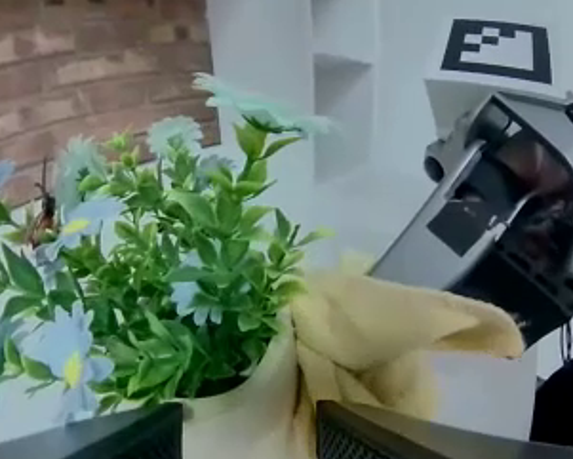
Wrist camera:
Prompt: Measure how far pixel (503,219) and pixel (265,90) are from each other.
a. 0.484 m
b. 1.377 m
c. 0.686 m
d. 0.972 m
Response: a.

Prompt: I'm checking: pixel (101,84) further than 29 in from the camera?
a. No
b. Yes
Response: a.

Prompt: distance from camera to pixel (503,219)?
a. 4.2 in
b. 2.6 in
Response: a.

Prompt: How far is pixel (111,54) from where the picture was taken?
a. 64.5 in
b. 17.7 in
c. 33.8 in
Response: b.

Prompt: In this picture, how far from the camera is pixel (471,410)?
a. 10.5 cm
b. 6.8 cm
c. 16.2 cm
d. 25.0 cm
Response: c.

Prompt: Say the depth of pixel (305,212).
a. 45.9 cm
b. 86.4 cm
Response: a.

